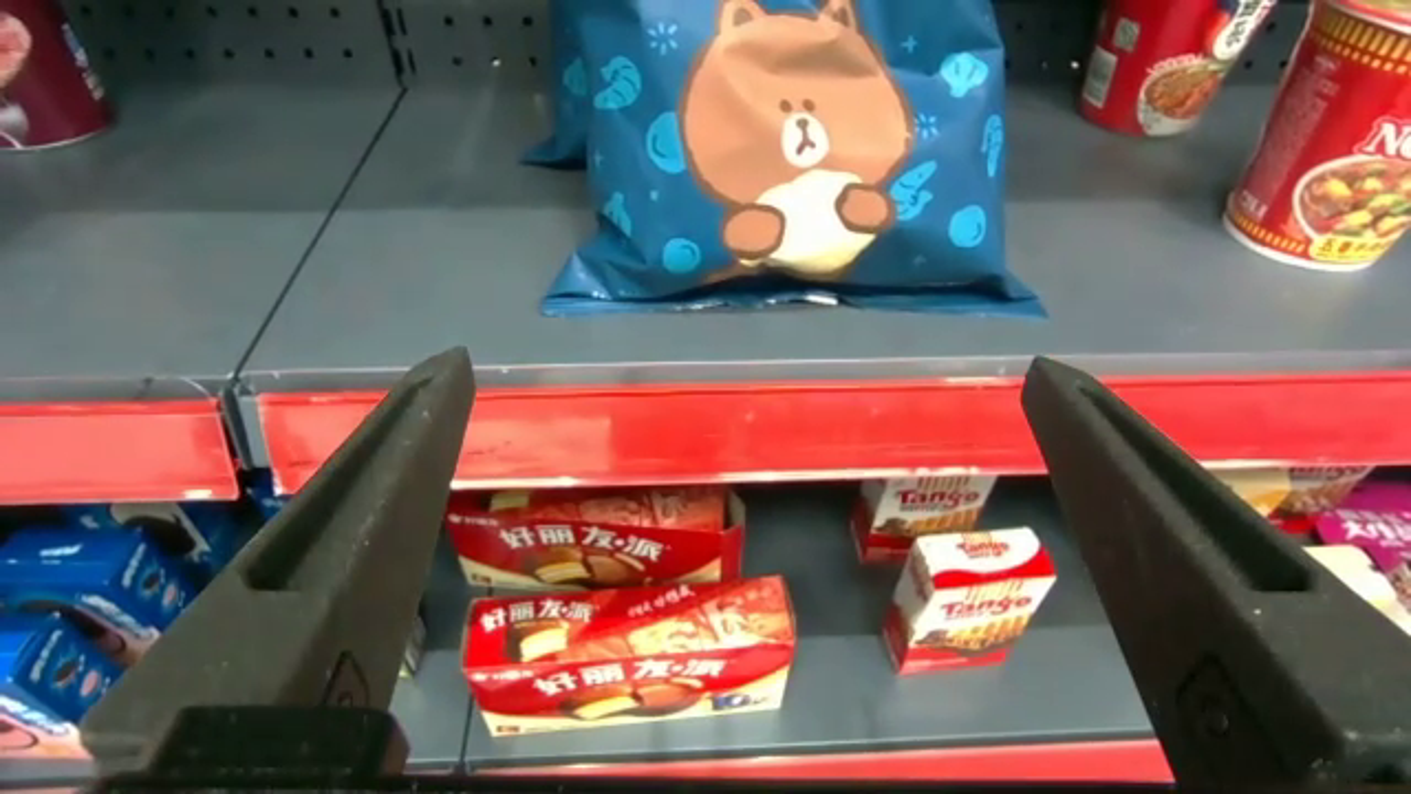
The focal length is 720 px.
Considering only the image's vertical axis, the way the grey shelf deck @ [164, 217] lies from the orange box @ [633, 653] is up.
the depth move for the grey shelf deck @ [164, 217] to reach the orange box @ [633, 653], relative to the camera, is farther
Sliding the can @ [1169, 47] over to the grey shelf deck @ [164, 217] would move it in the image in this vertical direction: down.
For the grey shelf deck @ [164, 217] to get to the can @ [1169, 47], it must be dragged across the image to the right.
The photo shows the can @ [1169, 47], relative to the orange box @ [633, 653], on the right.
